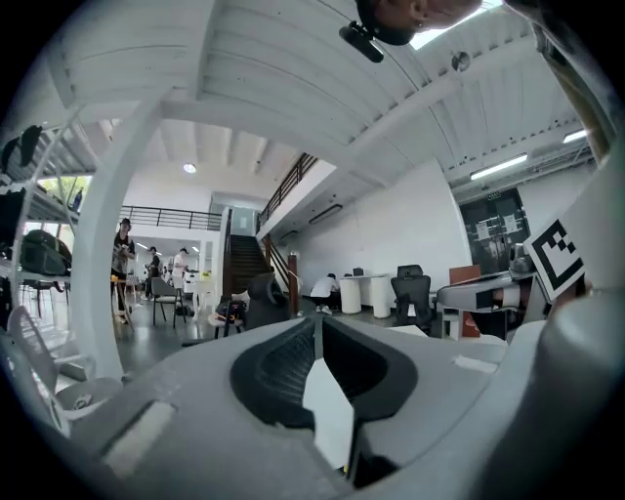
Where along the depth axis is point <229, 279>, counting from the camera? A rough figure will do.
about 250 centimetres
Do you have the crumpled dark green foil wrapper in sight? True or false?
false
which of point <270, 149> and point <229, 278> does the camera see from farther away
point <270, 149>
